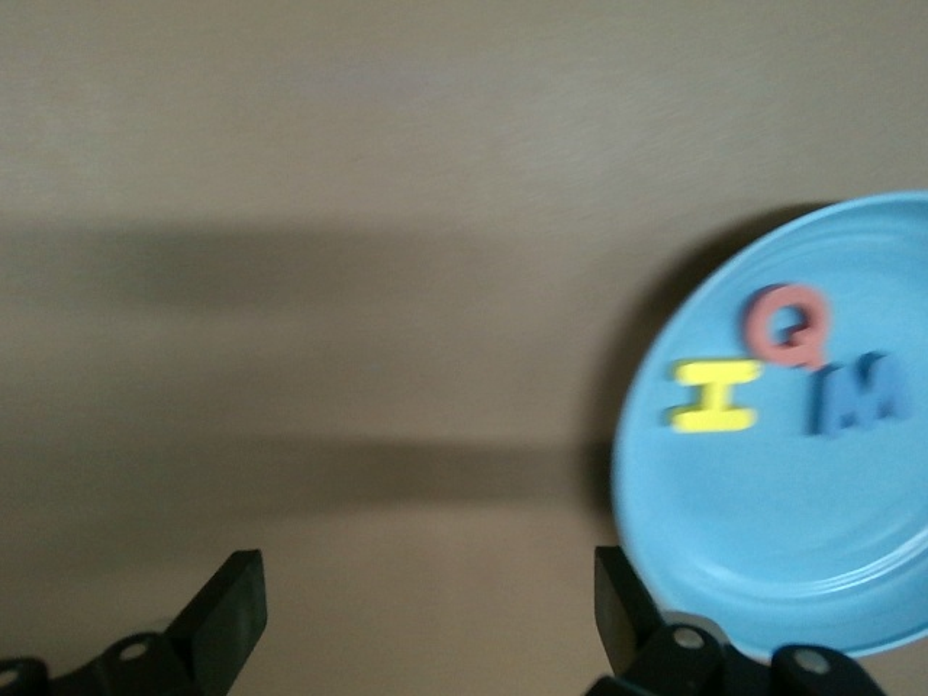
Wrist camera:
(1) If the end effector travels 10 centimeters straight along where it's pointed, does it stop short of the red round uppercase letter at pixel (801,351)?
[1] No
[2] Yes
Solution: [1] No
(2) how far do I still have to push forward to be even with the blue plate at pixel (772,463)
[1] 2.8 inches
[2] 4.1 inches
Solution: [1] 2.8 inches
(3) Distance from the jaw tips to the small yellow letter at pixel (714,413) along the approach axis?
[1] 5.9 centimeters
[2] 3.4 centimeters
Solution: [1] 5.9 centimeters
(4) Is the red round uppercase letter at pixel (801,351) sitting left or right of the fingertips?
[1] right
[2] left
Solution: [1] right
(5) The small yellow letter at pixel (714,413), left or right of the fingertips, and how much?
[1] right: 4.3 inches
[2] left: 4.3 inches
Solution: [1] right: 4.3 inches
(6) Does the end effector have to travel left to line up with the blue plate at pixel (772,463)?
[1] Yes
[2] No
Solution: [2] No
